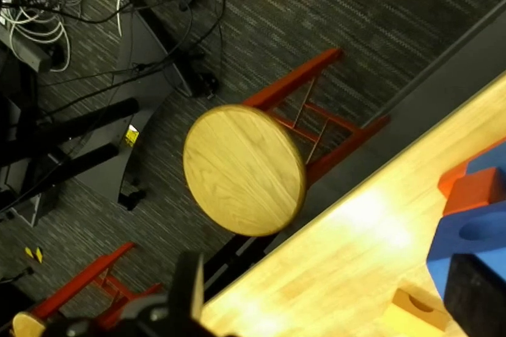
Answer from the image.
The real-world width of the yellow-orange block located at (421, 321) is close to 0.051 m.
